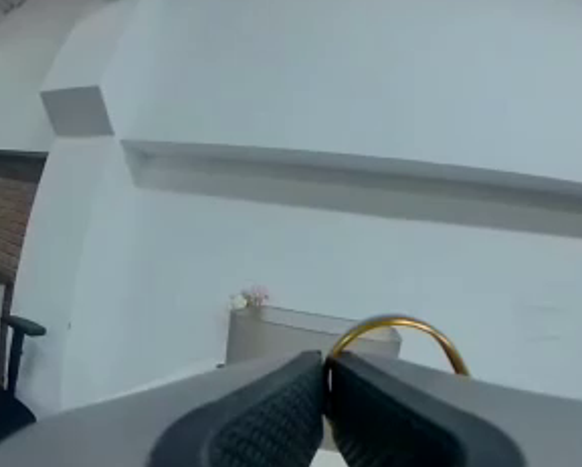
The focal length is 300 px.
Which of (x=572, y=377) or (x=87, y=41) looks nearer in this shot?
(x=572, y=377)

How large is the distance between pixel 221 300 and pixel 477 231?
0.931m

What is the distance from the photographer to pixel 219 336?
3.519 feet

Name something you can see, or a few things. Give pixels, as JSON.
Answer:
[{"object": "hook", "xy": [403, 322]}]

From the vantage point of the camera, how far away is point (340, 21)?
1.009m

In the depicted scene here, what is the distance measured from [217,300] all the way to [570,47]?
5.650 ft

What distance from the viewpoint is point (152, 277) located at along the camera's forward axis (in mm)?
1164

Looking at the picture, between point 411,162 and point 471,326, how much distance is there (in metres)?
0.580

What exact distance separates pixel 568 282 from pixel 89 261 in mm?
1743

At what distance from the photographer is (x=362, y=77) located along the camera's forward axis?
0.946 m

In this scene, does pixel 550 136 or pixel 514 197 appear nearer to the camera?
pixel 550 136

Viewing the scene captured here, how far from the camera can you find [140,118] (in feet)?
3.655

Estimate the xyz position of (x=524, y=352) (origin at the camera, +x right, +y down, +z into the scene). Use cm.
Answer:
(77.3, 42.9, 84.3)

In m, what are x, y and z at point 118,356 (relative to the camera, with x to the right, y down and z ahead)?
(-0.706, 0.513, 1.151)

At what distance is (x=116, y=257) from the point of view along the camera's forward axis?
46.30 inches

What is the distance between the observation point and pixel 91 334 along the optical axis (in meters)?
1.082

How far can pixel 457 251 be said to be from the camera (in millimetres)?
939
